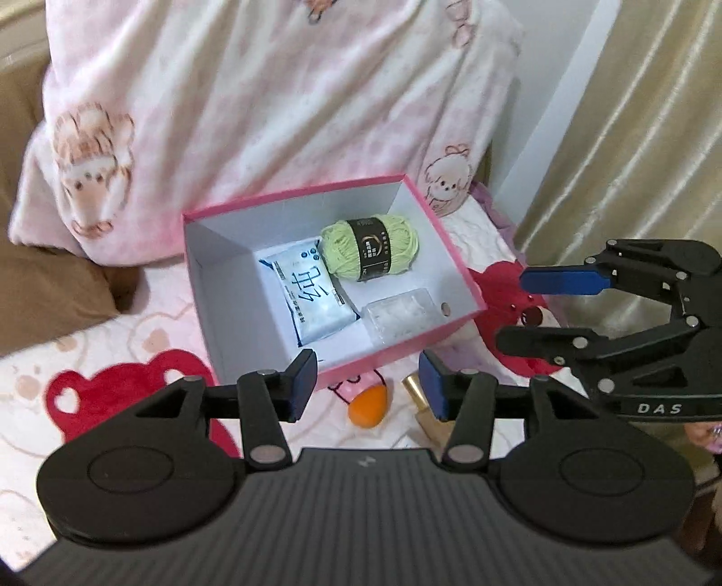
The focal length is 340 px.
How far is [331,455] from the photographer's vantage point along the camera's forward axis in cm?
6.3

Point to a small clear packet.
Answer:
(399, 316)

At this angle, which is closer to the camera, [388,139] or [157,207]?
[157,207]

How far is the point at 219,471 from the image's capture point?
0.055 m

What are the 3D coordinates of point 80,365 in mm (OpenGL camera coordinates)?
(-353, -96, -297)

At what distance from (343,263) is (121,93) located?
0.323m

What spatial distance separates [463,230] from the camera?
556mm

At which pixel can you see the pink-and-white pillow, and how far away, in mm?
(252, 99), 317 mm

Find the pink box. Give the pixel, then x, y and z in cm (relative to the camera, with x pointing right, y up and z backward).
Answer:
(460, 275), at (10.9, 1.5, -37.8)

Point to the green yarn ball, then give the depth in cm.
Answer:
[370,248], 40.6 cm

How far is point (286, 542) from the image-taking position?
41 mm

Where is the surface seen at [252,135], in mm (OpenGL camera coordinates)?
(-129, 174, -342)

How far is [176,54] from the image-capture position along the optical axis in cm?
23.8

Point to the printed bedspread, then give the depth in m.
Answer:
(113, 343), 0.325 m

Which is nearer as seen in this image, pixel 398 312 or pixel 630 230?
pixel 398 312

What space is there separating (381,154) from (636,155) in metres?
0.562

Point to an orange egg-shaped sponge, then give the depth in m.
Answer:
(366, 406), 0.353 m

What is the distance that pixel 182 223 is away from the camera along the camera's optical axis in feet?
1.078

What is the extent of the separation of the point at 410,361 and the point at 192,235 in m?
0.311

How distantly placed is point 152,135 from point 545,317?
1.966 feet

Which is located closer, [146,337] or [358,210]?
[146,337]

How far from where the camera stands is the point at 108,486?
0.043m

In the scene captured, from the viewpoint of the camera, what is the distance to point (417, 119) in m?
0.395
